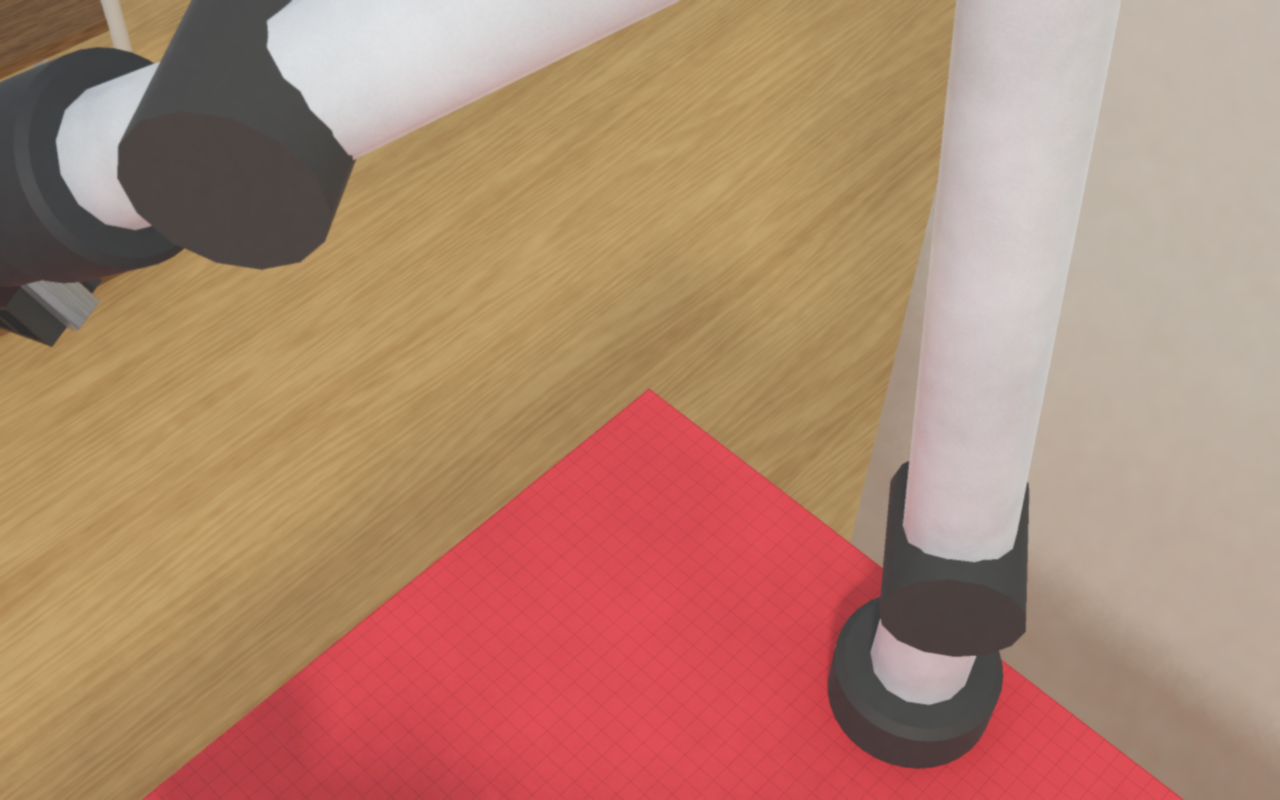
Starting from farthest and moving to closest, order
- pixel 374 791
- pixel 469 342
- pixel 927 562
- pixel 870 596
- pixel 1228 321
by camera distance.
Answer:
1. pixel 469 342
2. pixel 1228 321
3. pixel 870 596
4. pixel 374 791
5. pixel 927 562

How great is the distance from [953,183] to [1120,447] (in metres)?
0.61

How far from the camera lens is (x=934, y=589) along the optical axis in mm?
644

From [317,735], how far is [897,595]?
274mm

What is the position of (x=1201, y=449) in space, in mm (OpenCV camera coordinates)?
(339, 30, 1021)

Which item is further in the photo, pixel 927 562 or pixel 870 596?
pixel 870 596

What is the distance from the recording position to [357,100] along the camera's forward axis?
43.2 centimetres

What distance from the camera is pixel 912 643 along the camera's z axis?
678 mm

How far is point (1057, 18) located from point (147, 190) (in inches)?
9.54

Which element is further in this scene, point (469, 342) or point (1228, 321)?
point (469, 342)

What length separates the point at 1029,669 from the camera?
129.7cm

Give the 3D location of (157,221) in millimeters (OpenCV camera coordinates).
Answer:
(-129, -48, 452)

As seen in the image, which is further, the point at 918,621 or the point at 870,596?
the point at 870,596

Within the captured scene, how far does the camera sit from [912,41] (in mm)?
2179

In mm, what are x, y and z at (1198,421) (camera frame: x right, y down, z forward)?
(334, 13, 1009)

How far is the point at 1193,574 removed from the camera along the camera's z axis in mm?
1094

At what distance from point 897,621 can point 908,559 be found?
29mm

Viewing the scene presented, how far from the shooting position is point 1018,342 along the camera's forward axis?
543 millimetres

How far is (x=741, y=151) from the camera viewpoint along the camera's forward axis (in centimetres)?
204.5

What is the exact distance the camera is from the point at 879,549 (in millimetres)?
1352

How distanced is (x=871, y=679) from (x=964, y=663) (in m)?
0.05

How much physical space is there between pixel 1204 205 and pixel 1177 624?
13.62 inches

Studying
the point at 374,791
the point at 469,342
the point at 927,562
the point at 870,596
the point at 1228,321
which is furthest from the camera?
the point at 469,342
